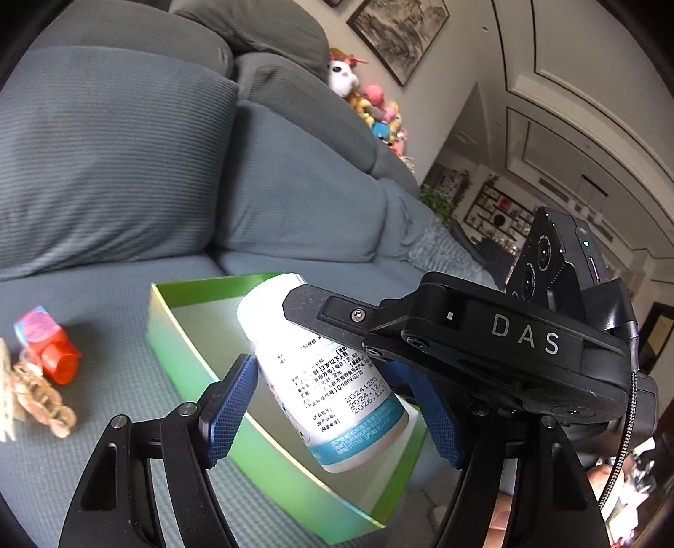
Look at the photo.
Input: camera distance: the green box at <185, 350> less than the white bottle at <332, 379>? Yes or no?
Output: no
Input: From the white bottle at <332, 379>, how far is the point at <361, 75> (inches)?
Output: 50 in
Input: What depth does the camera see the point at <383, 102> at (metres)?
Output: 1.02 m
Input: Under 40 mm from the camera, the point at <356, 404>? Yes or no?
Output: no
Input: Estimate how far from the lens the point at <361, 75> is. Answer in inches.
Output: 35 in
